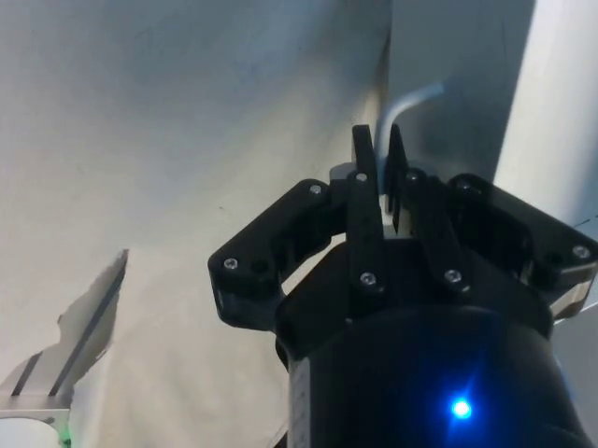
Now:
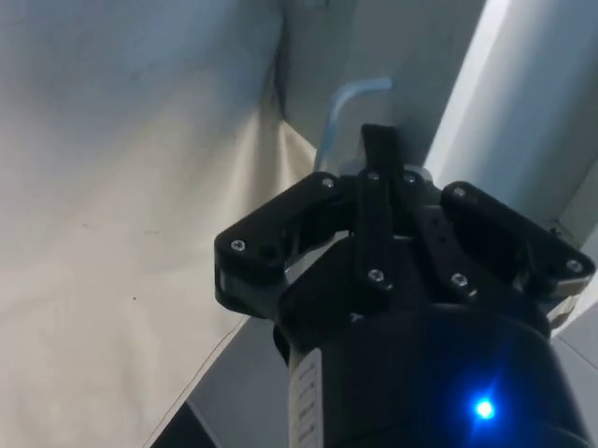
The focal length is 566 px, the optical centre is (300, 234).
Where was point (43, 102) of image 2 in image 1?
[177, 96]
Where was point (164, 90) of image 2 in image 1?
[282, 78]
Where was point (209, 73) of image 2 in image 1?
[324, 59]
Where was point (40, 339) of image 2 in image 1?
[188, 311]
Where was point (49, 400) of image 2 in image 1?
[198, 368]
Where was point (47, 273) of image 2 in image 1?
[190, 250]
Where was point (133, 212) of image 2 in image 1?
[261, 195]
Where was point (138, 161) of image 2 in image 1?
[263, 147]
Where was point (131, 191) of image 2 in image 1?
[258, 176]
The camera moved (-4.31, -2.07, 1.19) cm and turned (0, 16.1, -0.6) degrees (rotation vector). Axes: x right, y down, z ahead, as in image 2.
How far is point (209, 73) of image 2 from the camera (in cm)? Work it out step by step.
In image 1: (324, 59)
Lens distortion: small
Without the rotation = (324, 59) rotated by (0, -16.1, 0.6) degrees = (164, 54)
Parallax in x = 164 - 209 = -45 px
Pixels from centre = 164 - 300 = -136 px
Depth = (focal length · move right - pixels from centre · move ahead) / parallax = (566 · (-4.31) - (-136) · 1.19) / (-45) = (-2439.46 - (-161.84)) / (-45) = -2277.62 / (-45) = 50.6 cm
